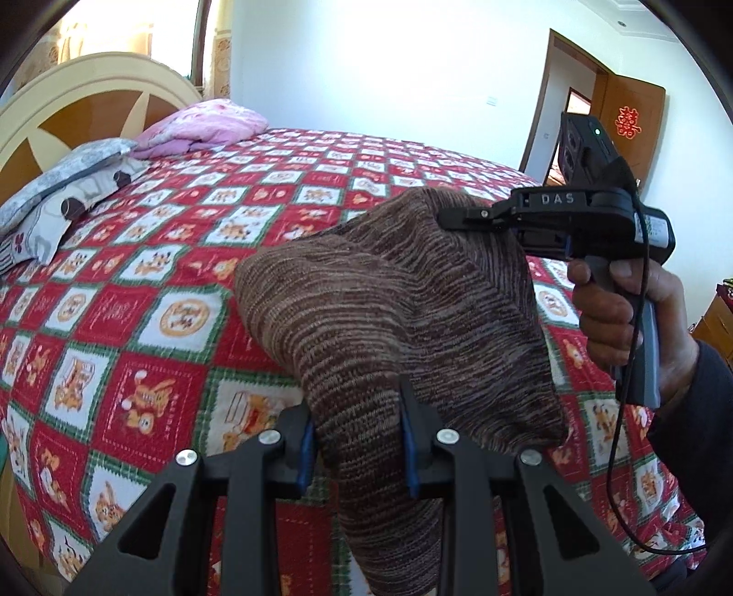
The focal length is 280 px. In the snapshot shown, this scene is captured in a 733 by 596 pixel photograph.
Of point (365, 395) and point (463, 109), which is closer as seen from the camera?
point (365, 395)

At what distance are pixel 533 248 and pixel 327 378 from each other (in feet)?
0.620

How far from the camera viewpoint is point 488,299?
15.5 cm

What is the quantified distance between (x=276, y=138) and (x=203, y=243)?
3.006ft

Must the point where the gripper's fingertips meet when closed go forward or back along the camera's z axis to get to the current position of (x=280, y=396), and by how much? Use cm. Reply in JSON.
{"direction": "forward", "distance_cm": 5.6}

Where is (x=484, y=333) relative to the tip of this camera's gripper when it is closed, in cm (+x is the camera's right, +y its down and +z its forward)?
(7.4, -2.2, 2.0)

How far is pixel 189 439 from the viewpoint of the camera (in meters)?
0.150

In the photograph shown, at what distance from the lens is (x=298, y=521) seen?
132mm

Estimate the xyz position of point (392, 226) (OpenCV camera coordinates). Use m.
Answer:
(0.022, -0.055, 0.174)

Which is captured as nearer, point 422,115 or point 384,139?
point 384,139

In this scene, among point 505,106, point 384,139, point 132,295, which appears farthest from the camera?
point 505,106

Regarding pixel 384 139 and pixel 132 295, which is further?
pixel 384 139

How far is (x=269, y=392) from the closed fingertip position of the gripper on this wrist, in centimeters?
8.8

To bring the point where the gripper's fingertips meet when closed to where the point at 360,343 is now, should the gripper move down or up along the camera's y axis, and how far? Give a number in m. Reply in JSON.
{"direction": "up", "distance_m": 0.023}

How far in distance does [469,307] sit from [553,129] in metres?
4.773

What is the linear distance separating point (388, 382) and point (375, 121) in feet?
7.514

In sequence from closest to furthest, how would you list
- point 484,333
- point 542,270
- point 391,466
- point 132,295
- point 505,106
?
1. point 391,466
2. point 484,333
3. point 132,295
4. point 542,270
5. point 505,106

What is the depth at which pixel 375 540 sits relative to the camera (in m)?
0.079

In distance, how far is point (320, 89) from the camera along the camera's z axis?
161.9cm

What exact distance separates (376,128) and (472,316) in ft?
7.319

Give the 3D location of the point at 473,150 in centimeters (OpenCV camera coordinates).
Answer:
(97.5, -136.9, 192.8)

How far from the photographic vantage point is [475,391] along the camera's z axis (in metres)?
0.135

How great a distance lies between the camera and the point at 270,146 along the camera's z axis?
2.685 feet

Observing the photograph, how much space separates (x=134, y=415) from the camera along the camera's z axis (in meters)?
0.148

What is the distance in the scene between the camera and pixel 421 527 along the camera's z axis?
0.079 meters

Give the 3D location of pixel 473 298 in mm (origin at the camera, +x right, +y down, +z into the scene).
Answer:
(67, -8, 153)

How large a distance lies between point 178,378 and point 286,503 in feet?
0.400
